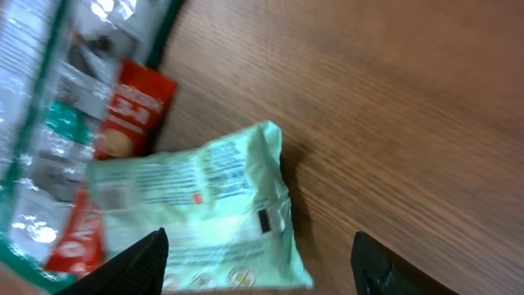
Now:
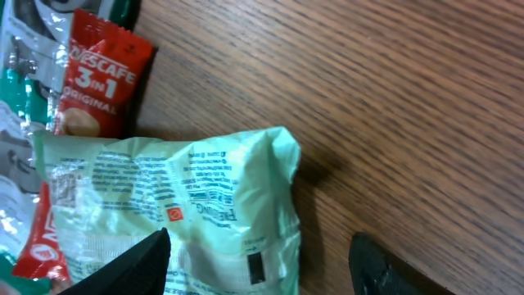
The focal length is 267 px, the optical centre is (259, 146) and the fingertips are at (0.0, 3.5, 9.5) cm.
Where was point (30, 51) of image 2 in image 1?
[79, 88]
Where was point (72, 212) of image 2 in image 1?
[120, 212]
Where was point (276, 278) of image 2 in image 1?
[278, 229]
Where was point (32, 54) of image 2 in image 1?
[80, 90]
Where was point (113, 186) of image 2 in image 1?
[151, 186]
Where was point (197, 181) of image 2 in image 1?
[214, 168]
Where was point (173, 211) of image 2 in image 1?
[195, 196]
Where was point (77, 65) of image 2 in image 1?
[117, 97]
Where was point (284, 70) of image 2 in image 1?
[272, 99]
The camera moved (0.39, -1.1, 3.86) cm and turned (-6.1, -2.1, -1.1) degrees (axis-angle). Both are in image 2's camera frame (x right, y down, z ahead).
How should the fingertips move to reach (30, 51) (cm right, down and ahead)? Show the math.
Same point in image 1: (79, 88)
Lens distortion: small
With the camera's turn undone = (79, 88) rotated by (6.1, 2.1, 1.1) degrees = (89, 56)
Parallax in x = 89 − 30 = 59 px
Pixels from centre = 89 − 259 = -170 px
Depth = (focal length × move right − pixels from centre × move ahead) / parallax = (267 × 0.39 − (-170) × 3.86) / 59 = (104.13 − (-656.2)) / 59 = 760.33 / 59 = 12.9 cm
Right of the camera ≈ -11.2 cm
Down from the camera ≈ -4.7 cm
From the fingertips = (right, down, depth) − fingertips = (-11.2, -4.7, 12.9) − (0.0, 3.5, 9.5) = (-11.2, -8.2, 3.4) cm
Between the fingers? no
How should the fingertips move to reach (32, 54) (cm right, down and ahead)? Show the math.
Same point in image 1: (80, 90)
Lens distortion: small
With the camera's turn undone = (80, 90) rotated by (6.1, 2.1, 1.1) degrees = (90, 58)
Parallax in x = 90 − 32 = 58 px
Pixels from centre = 90 − 259 = -169 px
Depth = (focal length × move right − pixels from centre × move ahead) / parallax = (267 × 0.39 − (-169) × 3.86) / 58 = (104.13 − (-652.34)) / 58 = 756.47 / 58 = 13.0 cm
Right of the camera ≈ -11.2 cm
Down from the camera ≈ -4.6 cm
From the fingertips = (right, down, depth) − fingertips = (-11.2, -4.6, 13.0) − (0.0, 3.5, 9.5) = (-11.2, -8.1, 3.5) cm
Between the fingers? no
